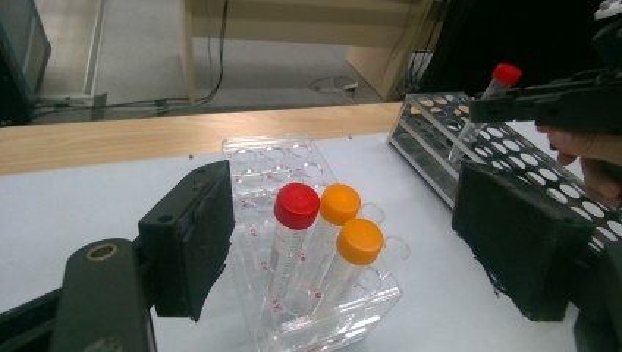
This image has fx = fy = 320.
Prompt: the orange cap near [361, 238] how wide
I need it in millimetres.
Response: About 19 millimeters

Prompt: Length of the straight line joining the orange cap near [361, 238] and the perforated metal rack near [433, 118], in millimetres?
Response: About 251 millimeters

